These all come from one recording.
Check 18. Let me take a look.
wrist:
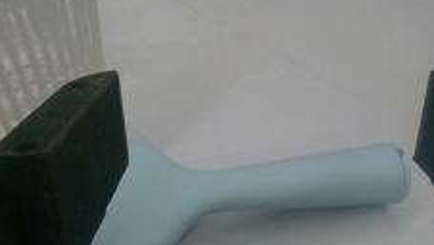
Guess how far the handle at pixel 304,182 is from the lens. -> 17.9cm
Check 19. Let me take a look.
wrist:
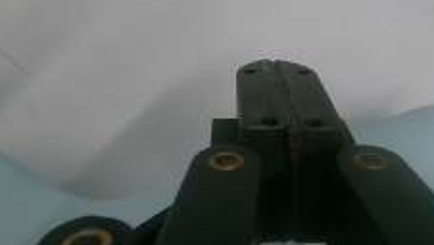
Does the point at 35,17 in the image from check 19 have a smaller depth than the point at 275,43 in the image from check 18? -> yes
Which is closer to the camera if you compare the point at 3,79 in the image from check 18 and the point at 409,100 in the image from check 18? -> the point at 3,79 in the image from check 18
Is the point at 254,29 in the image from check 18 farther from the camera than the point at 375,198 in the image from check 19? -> yes
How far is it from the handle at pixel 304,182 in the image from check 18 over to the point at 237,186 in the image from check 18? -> 3.0cm
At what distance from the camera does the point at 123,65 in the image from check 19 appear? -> 12.8cm
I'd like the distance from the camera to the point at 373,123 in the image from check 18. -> 24.8cm
